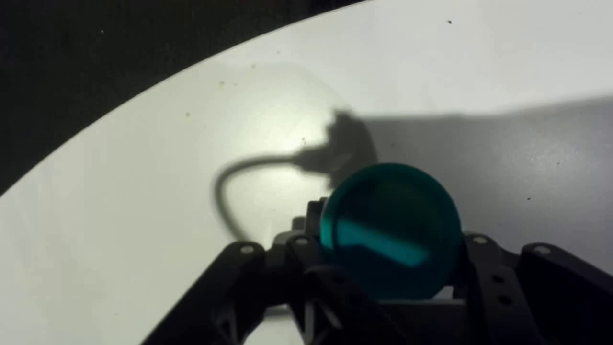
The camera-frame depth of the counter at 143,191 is 196mm.
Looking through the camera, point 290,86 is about 183mm away.
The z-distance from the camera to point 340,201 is 126mm.
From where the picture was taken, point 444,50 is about 172mm away.
